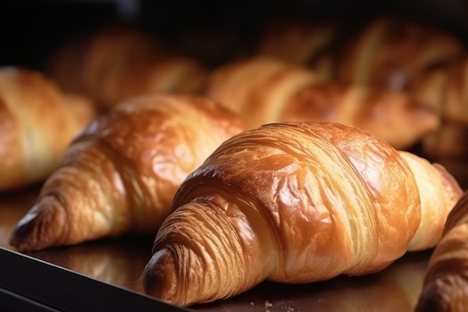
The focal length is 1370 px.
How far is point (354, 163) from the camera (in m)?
0.570
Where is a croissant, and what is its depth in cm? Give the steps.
Location: (296, 211)
Edges: (154, 246), (451, 176)
Apparent size = √((451 - 154)² + (246 - 176)²) = 305 px
Physical size ≈ 12.5 cm
Distance = focal length × physical size / apparent size = 1370 × 12.5 / 305 = 56.1 cm
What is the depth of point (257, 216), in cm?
55.4
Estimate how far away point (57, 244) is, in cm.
63.3
